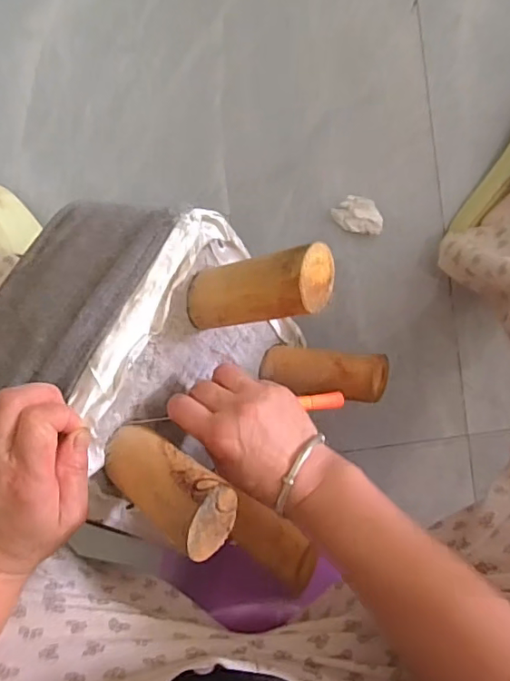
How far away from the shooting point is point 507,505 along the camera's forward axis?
1.259 ft

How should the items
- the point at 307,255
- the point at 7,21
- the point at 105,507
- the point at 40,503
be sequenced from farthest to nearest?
the point at 7,21, the point at 105,507, the point at 307,255, the point at 40,503

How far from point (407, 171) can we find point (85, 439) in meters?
0.493

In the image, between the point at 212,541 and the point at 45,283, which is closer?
the point at 212,541

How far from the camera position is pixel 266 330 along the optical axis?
52.6 cm

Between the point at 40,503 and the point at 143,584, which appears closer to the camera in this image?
the point at 40,503

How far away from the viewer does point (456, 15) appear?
0.598 m

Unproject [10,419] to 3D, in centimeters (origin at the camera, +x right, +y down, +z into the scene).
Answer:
(-14.7, 4.8, 31.9)

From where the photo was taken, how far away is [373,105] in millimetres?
623

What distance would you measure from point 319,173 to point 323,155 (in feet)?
0.071

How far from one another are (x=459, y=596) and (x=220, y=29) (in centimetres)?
62.3

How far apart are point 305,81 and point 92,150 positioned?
0.274 metres

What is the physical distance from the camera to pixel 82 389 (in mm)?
363

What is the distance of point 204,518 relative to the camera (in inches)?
12.27

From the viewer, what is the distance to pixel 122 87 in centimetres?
64.8

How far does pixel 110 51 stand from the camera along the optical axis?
64.0 centimetres

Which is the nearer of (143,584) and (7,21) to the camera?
(143,584)

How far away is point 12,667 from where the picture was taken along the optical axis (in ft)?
1.138

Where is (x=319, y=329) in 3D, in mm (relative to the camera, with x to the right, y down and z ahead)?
(81, -14, 661)

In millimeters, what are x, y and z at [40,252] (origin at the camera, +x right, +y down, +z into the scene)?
(-185, -76, 456)

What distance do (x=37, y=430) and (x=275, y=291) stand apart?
177 millimetres

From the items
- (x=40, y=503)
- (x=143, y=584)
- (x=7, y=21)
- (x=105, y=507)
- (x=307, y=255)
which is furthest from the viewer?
(x=7, y=21)

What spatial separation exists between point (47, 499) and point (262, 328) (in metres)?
0.262
